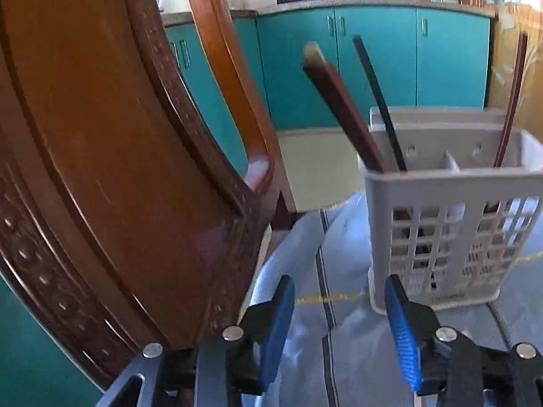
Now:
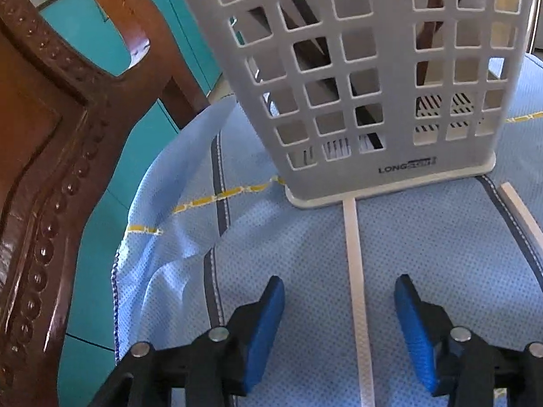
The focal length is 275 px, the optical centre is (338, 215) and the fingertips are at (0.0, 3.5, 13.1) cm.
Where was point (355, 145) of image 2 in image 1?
[424, 287]
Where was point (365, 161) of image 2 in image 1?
[428, 296]
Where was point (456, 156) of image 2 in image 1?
[476, 292]
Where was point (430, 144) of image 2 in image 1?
[463, 287]
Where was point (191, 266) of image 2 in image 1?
[302, 342]
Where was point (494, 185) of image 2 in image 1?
[495, 309]
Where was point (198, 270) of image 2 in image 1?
[315, 349]
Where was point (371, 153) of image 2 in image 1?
[431, 292]
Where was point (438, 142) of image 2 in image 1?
[468, 286]
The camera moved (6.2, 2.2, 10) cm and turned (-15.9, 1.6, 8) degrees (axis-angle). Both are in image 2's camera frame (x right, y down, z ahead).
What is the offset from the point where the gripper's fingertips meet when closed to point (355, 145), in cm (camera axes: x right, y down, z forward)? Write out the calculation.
Same point in image 1: (424, 287)
Lens distortion: too large to triangulate
Depth by eye ≈ 12.1 cm
Right of the camera = (x - centre x) · depth / focal length = (355 - 338) · 12.1 / 275 = 0.7 cm
Down from the camera = (y - centre y) · depth / focal length = (145 - 215) · 12.1 / 275 = -3.1 cm
From the fingertips = (right, down, depth) - fingertips = (0.7, -3.1, 12.1) - (0.0, 3.5, 13.1) = (0.7, -6.6, -1.0) cm
Is that point where the fingertips would close? no
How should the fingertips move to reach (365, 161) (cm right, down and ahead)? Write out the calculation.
Same point in image 1: (428, 296)
Lens distortion: too large to triangulate
Depth by eye ≈ 13.1 cm
Right of the camera = (x - centre x) · depth / focal length = (365 - 338) · 13.1 / 275 = 1.3 cm
Down from the camera = (y - centre y) · depth / focal length = (161 - 215) · 13.1 / 275 = -2.6 cm
From the fingertips = (right, down, depth) - fingertips = (1.3, -2.6, 13.1) - (0.0, 3.5, 13.1) = (1.3, -6.1, 0.0) cm
Is that point where the fingertips would close? no
